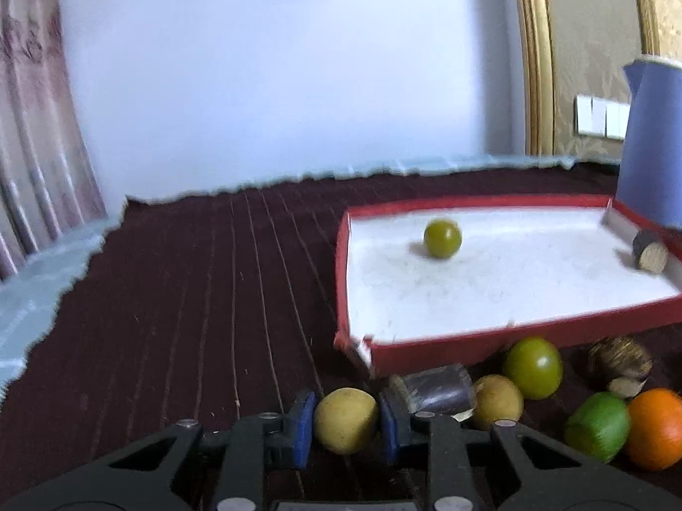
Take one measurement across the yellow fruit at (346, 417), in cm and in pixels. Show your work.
Real span ≈ 2.6 cm
Opposite edges: (337, 454), (354, 387)
Span in the image = √((354 − 337)² + (454 − 387)²) = 69 px
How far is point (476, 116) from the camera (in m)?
0.771
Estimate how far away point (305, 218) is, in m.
0.433
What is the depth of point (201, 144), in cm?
84.6
